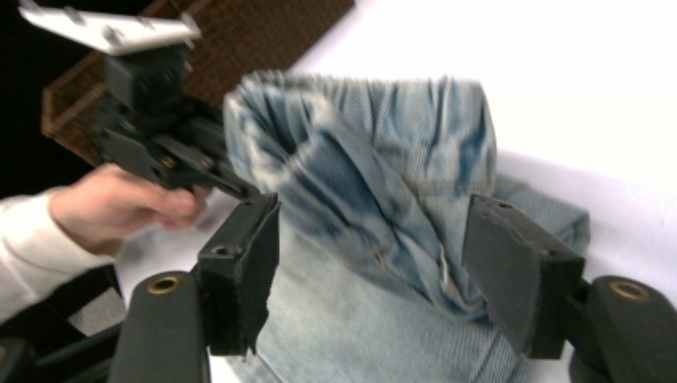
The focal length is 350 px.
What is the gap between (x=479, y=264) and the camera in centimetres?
9.0

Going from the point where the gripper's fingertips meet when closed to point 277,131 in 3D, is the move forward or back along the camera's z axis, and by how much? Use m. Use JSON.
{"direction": "forward", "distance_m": 0.053}

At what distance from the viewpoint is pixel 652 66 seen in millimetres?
209

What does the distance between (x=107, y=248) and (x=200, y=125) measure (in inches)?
6.28

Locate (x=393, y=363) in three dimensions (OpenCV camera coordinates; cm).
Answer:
(2.8, 8.6, 17.3)

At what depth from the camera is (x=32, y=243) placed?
281 millimetres

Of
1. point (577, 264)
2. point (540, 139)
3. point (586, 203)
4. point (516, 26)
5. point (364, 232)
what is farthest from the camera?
point (516, 26)

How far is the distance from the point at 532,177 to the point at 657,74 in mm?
97

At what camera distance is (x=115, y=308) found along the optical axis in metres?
1.306

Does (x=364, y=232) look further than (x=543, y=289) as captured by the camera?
Yes

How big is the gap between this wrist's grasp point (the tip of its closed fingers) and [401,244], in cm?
5.5

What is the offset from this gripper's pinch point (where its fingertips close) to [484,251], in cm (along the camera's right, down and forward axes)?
(2.8, 0.9, -2.4)

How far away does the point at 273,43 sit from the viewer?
42.6 cm

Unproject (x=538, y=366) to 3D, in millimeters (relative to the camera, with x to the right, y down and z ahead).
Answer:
(82, 72, 141)

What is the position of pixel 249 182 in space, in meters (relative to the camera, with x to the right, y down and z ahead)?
(-0.053, -0.005, 0.208)

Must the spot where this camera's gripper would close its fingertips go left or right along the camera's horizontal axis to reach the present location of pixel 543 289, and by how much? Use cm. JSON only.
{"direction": "right", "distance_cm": 3.2}

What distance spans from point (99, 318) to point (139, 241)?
1.217 metres

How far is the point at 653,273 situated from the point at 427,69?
22.8cm

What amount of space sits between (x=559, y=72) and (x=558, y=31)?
0.164 feet

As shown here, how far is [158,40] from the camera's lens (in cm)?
21.4

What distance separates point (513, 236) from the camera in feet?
0.255

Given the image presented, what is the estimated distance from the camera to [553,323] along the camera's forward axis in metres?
0.069

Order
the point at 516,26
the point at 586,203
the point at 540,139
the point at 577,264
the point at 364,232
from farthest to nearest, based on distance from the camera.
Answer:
the point at 516,26, the point at 540,139, the point at 586,203, the point at 364,232, the point at 577,264

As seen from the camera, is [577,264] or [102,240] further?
[102,240]

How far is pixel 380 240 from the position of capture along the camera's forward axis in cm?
15.9

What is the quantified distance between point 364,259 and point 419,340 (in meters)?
0.051

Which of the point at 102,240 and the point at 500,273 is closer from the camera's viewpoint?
the point at 500,273
